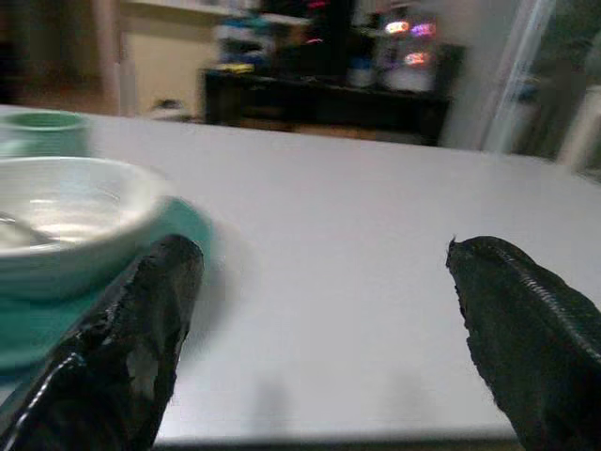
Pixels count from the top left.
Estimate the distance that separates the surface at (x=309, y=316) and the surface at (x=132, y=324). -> 20.6cm.
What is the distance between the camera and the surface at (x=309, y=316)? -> 26.2cm.
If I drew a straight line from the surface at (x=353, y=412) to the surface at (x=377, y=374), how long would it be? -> 3.2cm.
